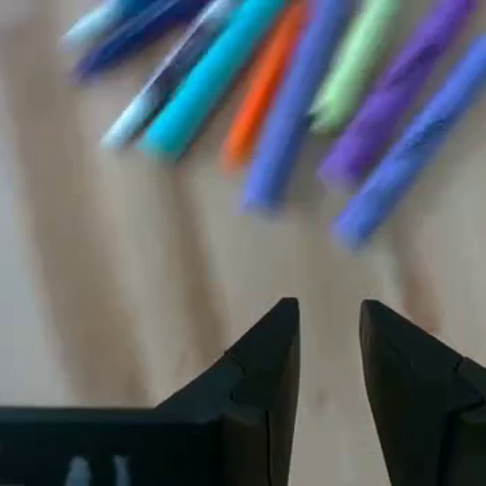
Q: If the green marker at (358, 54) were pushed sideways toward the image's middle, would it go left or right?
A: left
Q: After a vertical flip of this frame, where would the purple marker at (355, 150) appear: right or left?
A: right
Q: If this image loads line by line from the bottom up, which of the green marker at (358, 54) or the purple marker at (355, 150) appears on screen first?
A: the purple marker
